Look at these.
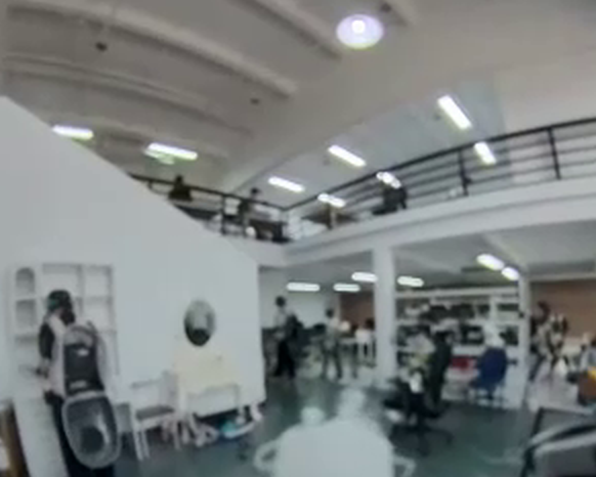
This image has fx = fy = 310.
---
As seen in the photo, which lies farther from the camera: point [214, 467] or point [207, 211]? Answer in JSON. {"value": "point [207, 211]"}
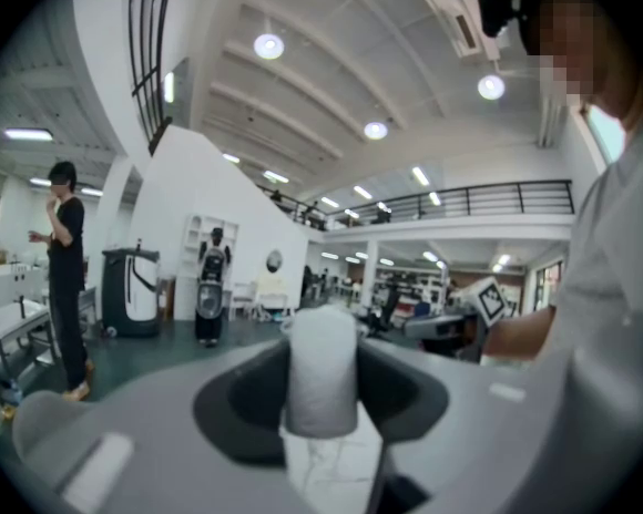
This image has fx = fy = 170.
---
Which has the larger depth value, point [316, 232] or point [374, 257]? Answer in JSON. {"value": "point [316, 232]"}
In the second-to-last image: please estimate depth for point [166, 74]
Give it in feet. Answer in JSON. {"value_ft": 19.2}
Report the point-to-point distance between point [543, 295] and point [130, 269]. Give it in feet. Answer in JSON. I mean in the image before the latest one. {"value_ft": 29.6}
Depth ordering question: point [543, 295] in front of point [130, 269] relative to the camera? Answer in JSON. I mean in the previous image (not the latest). {"value": false}
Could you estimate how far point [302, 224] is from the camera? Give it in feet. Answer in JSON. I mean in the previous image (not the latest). {"value_ft": 22.0}
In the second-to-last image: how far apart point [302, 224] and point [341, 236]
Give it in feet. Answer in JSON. {"value_ft": 5.4}
